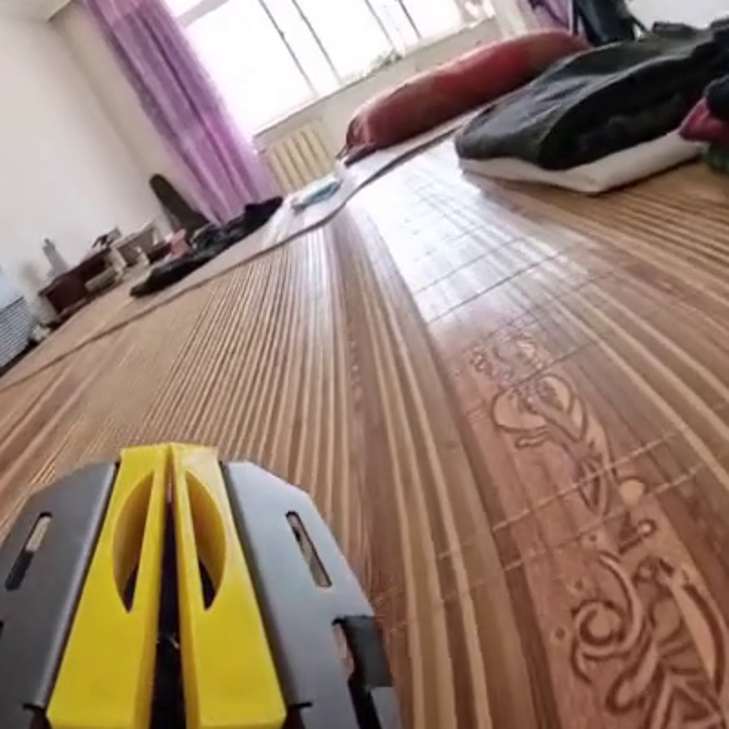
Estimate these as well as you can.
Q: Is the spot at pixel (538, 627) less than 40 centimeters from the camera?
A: Yep
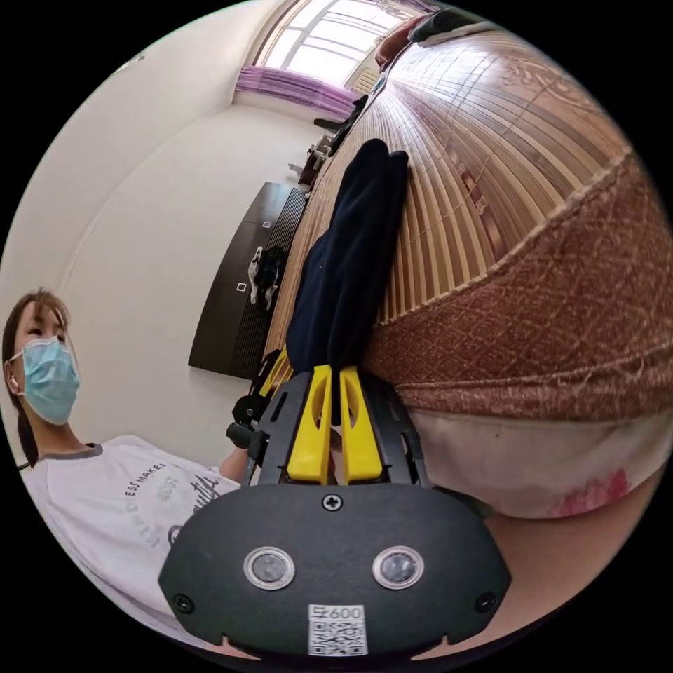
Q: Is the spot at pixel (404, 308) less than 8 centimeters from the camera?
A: Nope
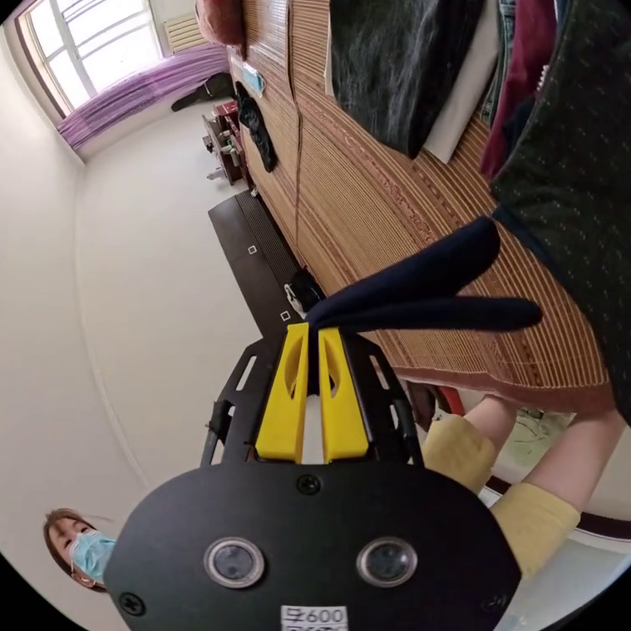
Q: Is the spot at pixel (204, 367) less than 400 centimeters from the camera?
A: Yep
